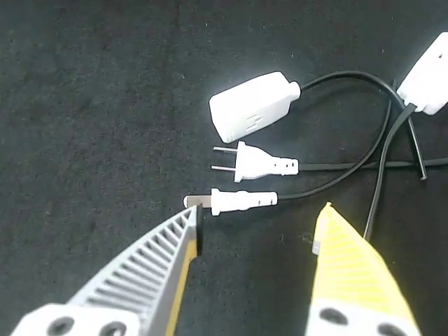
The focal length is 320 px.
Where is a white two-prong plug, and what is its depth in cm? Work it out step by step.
Pixel: (254, 164)
Edges: (252, 146), (256, 178)
Apparent span = sqrt((256 - 252)^2 + (178 - 146)^2) = 32 px
Physical span: about 1.9 cm
Distance = focal length * physical span / apparent span = 320 * 1.9 / 32 = 19.0 cm
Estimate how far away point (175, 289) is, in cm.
9.6
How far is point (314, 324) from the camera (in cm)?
7.2
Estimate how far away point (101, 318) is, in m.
0.072
